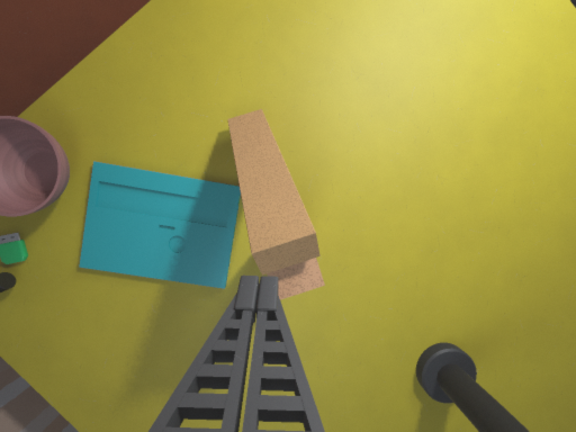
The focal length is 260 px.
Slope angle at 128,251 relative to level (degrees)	0
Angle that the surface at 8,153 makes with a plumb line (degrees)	42
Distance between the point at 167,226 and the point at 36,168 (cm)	20
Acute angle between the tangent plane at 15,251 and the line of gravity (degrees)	88
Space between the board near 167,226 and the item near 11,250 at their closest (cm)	8
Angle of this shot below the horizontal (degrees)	86
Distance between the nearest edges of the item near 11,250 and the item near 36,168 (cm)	5
